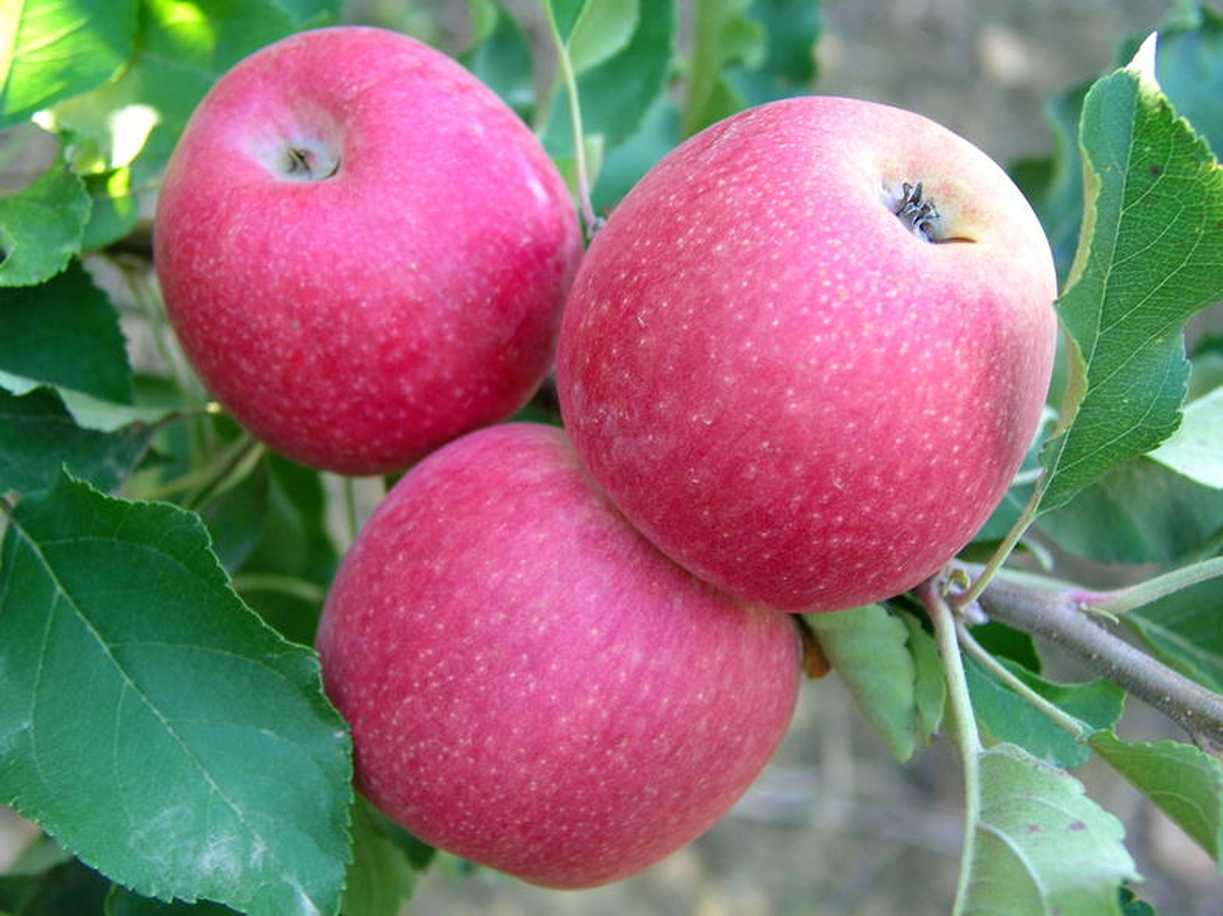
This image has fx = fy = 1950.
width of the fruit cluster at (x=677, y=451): 13 cm
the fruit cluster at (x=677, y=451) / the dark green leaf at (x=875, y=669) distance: 7 cm
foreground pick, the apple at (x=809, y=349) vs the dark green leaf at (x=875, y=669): The apple
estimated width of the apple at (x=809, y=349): 7 cm
